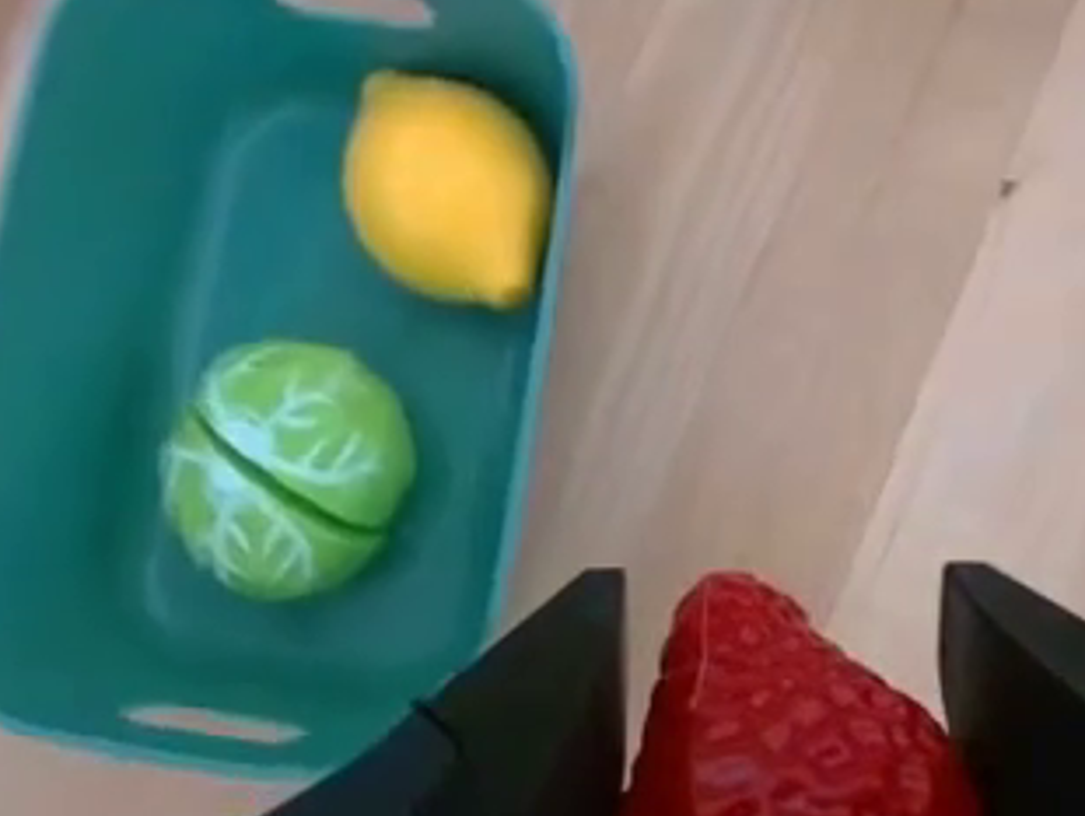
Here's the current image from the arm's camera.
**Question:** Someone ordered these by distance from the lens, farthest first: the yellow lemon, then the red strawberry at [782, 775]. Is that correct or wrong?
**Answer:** correct

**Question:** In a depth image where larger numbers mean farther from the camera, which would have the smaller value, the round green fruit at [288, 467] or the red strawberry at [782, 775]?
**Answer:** the red strawberry

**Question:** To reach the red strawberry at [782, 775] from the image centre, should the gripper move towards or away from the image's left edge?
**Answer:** away from

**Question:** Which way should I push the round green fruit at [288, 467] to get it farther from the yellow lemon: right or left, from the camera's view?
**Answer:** left

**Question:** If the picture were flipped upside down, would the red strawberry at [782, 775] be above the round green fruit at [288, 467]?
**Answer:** yes

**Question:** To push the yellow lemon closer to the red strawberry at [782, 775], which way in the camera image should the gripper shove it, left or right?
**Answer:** right

